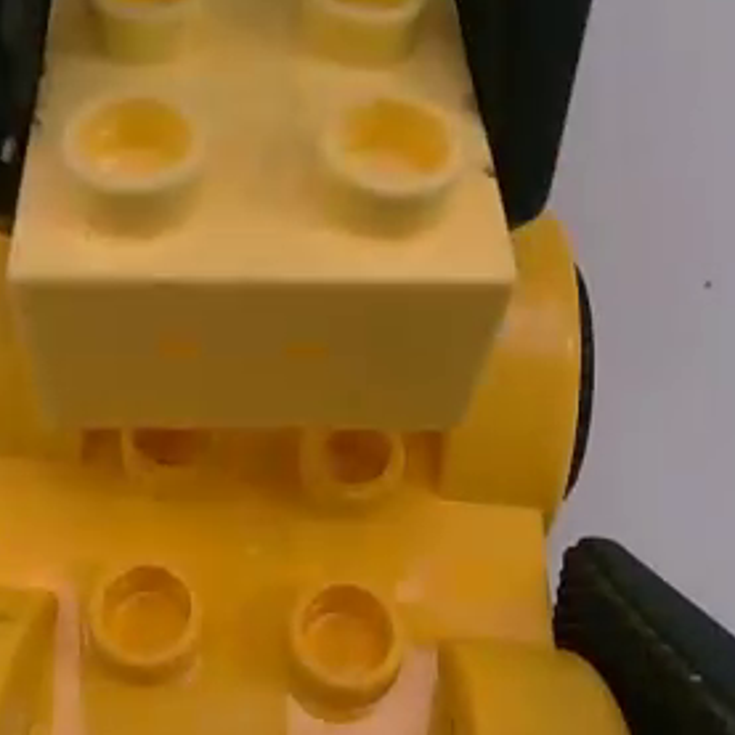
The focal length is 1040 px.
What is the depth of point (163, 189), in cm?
6.9
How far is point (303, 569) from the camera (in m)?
0.087
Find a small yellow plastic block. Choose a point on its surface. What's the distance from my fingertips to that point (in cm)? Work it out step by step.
Where the fingertips would meet: at (224, 606), depth: about 9.5 cm
Small yellow plastic block: at (264, 234), depth: about 7.1 cm
Ahead = object depth - fingertip depth = 7.1 - 9.5 = -2.4 cm
Right of the fingertips: about 0.3 cm
Down from the fingertips: about -3.4 cm
Total distance = sqrt(ahead^2 + right^2 + down^2) = sqrt((-2.4)^2 + 0.3^2 + (-3.4)^2) = 4.2 cm
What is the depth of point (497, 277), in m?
0.070
